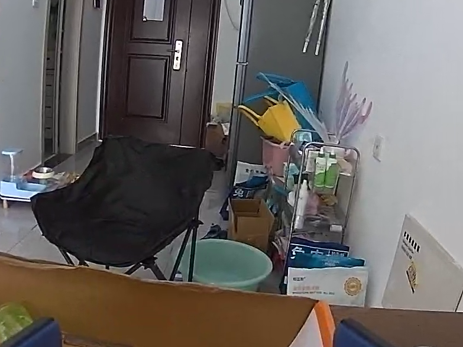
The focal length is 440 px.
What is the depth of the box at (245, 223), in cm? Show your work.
Real size ≈ 20.9 cm
Endpoints: (229, 223), (272, 225)
Apparent size = √((272 − 229)² + (225 − 223)²) = 43 px
Distance from the camera = focal length × real size / apparent size = 440 × 20.9 / 43 = 213.9 cm
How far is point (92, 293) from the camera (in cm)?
32.3
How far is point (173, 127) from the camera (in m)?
4.573
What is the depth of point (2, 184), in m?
2.565
